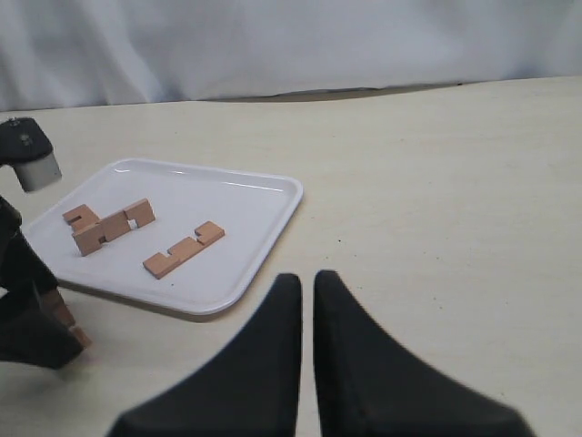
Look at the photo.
### How far are the single stick at 183,250 and pixel 89,363 from each other? Use centimeters. Roughly is fine.
approximately 12 centimetres

### How much greater is the camera distance to the single stick at 183,250 than to pixel 289,325? Use centimeters. Roughly is fine.
approximately 32 centimetres

### Now find how far pixel 95,329 is from pixel 366,301. Use centimeters. Roughly is fine.
approximately 21 centimetres

### Pixel 267,94 from pixel 289,325, distance? Use centimeters. Roughly is fine.
approximately 63 centimetres

### How far is pixel 267,94 from me, looking through this camera? Use centimeters. Roughly is fine.
approximately 69 centimetres

